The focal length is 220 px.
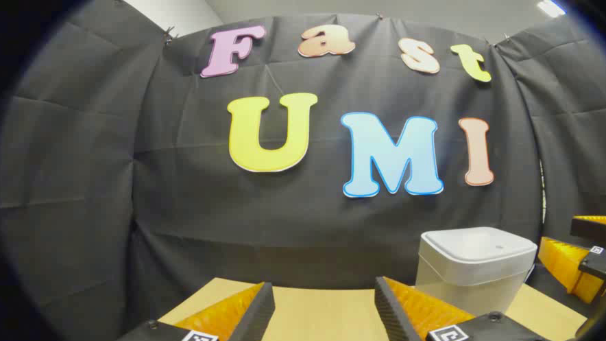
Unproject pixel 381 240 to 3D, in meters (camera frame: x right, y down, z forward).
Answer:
(0.271, 0.273, 0.686)

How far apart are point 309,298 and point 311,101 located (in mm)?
796

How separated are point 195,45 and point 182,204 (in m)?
0.921

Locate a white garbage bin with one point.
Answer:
[474,267]

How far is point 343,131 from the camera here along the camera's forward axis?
2.460 ft

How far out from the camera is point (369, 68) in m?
0.762

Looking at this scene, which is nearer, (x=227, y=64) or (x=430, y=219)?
(x=430, y=219)

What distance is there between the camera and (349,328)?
17.25 inches

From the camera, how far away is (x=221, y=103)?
81.4 cm

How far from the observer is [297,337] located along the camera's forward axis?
41.0 centimetres

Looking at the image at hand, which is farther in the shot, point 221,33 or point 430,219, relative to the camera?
point 221,33

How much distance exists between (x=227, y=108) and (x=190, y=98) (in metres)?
0.215

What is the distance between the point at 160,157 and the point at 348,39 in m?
1.008

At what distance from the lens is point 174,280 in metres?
0.748

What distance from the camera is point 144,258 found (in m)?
0.762

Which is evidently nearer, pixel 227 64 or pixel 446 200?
pixel 446 200

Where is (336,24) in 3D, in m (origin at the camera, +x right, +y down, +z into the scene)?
(0.142, -0.804, 0.823)

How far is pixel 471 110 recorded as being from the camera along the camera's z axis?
697 mm
